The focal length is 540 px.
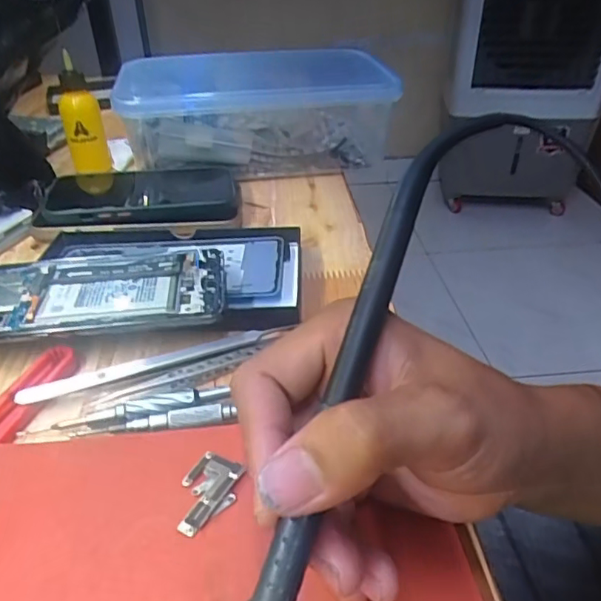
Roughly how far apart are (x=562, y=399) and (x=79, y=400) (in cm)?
22.1

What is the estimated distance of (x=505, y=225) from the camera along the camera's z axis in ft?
5.422

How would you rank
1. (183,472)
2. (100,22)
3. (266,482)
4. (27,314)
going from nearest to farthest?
1. (266,482)
2. (183,472)
3. (27,314)
4. (100,22)

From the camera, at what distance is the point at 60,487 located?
234 mm

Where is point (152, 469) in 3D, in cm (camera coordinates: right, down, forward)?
(-6.5, 7.5, 24.0)

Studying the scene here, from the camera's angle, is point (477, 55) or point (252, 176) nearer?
point (252, 176)

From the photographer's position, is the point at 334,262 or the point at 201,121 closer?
the point at 334,262

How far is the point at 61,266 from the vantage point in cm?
33.9

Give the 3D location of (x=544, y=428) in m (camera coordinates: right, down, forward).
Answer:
(0.088, 0.046, 0.195)

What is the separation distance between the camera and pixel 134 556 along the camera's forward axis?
8.20 inches

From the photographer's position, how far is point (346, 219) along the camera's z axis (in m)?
0.437

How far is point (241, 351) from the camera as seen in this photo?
30.4 cm

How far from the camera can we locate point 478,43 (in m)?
1.335

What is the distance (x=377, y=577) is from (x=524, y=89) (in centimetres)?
138.0

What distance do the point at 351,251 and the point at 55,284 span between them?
7.91 inches

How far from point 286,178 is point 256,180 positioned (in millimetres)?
28

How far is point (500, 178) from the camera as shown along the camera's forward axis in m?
1.651

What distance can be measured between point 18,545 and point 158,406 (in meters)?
0.080

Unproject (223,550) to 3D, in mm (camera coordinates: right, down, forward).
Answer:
(-29, 96, 208)

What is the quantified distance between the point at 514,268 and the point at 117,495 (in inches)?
59.26

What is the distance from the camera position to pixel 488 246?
1.599 meters

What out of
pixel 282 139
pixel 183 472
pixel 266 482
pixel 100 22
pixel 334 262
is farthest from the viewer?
pixel 100 22

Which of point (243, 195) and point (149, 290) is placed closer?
point (149, 290)
